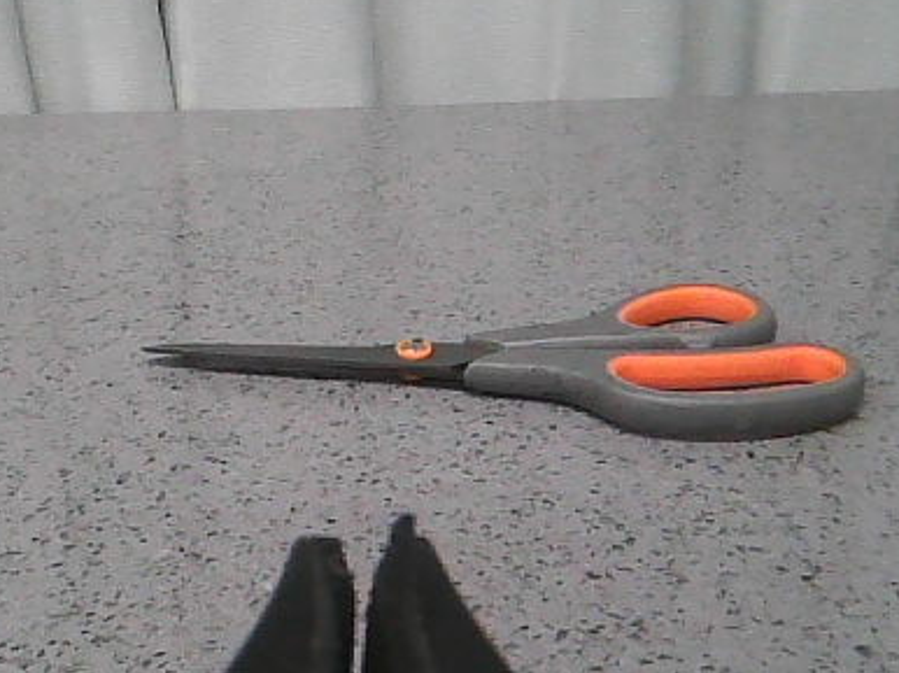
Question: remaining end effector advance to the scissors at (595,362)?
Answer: about 7.7 in

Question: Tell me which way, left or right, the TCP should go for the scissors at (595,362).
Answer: right

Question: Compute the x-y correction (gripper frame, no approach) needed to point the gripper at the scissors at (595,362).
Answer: right by 2.7 in and down by 2.3 in

